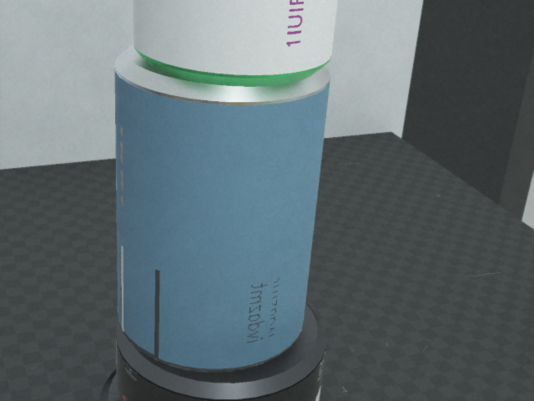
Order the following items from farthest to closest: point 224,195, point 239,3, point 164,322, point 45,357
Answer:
point 45,357 > point 164,322 > point 224,195 > point 239,3

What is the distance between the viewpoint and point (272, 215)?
264 mm

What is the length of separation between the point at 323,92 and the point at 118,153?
0.242 feet

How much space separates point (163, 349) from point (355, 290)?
215mm

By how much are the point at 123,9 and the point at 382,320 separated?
300 mm

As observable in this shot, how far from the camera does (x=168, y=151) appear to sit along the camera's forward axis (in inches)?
9.87

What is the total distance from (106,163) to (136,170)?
0.369 metres

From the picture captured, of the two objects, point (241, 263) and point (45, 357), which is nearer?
point (241, 263)

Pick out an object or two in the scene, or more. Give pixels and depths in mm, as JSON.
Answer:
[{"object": "can", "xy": [214, 214], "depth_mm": 257}]

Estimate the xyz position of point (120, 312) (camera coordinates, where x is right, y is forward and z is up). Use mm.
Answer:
(-56, 301, -42)

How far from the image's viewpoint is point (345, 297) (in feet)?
1.548

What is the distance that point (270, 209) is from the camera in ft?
0.860

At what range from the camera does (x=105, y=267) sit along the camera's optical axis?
48.3cm

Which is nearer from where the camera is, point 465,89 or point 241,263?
point 241,263

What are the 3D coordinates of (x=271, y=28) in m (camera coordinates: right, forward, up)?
(0.001, 0.232, 0.050)

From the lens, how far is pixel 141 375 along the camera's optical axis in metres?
0.293

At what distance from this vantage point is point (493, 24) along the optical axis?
1740mm

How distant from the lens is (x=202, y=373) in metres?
0.290
